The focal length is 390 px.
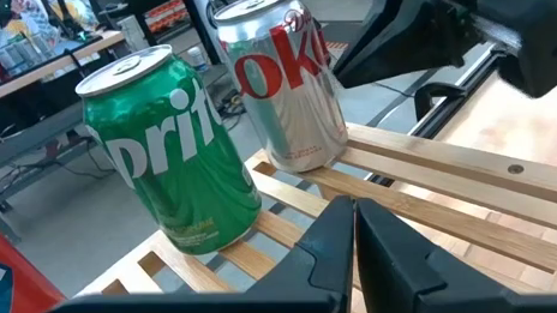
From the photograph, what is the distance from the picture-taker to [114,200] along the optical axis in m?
2.486

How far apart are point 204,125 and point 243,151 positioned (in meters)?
2.225

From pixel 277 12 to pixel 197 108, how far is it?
0.254ft

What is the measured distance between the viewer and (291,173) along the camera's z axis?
298 millimetres

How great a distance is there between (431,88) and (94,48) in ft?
7.765

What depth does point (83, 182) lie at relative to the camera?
2.854m

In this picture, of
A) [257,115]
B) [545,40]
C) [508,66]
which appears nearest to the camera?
[545,40]

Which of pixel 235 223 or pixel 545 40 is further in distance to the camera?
pixel 235 223

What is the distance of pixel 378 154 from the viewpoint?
0.288 meters

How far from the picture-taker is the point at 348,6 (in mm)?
4035

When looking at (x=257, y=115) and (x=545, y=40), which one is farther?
(x=257, y=115)

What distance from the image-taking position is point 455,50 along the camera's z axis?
0.767 feet

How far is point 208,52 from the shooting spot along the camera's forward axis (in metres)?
3.508

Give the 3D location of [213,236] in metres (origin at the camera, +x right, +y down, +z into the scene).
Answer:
(-0.039, 0.049, 0.243)

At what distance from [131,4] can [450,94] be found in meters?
2.987

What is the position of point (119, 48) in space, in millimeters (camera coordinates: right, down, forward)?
(-1052, -722, 2678)

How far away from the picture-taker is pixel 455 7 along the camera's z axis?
0.214 m

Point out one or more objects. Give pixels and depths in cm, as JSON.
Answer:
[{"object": "green Sprite can", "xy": [177, 154], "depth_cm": 21.1}]
